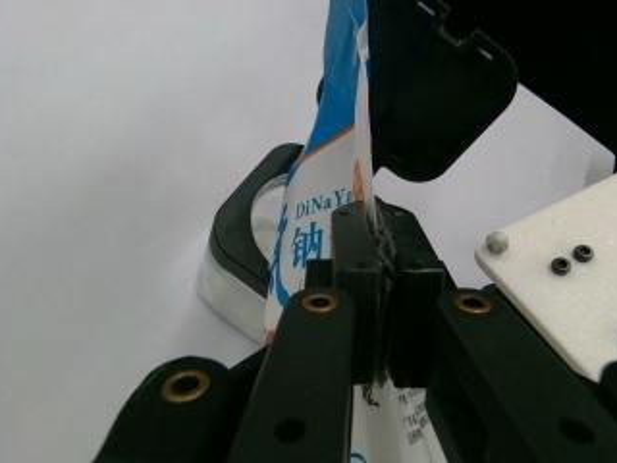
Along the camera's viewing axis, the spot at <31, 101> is 26.4 cm out.
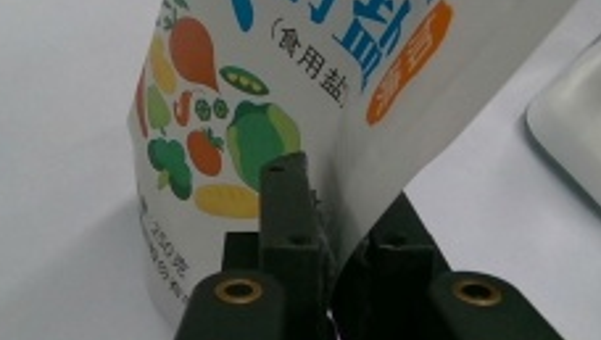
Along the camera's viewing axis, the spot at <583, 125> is 23.0 cm out.
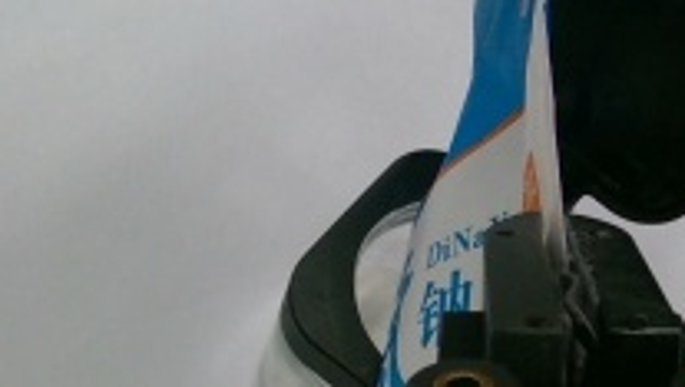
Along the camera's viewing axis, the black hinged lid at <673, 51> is 17.1 cm out.
